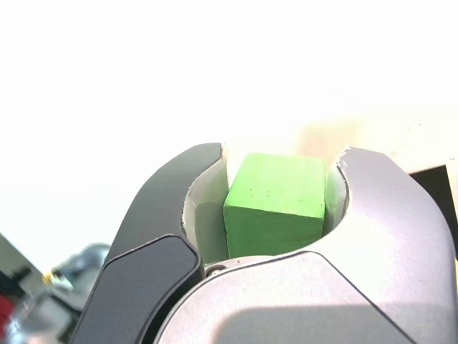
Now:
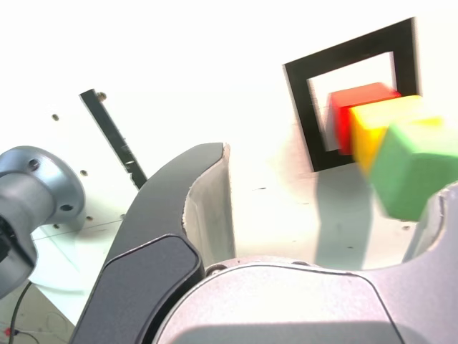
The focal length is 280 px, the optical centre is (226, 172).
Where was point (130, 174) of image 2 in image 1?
hidden
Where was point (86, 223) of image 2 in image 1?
hidden
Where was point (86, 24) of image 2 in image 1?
[145, 166]
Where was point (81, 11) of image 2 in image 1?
[141, 158]
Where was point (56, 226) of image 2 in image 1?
hidden
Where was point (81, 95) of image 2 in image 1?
hidden
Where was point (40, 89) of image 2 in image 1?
[110, 207]
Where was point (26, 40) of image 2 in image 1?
[98, 175]
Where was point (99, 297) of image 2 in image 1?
on the gripper
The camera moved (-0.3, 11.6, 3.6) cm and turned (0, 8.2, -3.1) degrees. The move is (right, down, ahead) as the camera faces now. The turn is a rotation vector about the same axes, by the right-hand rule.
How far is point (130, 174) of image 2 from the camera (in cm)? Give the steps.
In image 1: hidden, so can't triangulate
Estimated depth ≈ 31.1 cm
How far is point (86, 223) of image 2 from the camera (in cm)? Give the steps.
In image 1: hidden, so can't triangulate
Estimated depth ≈ 36.1 cm
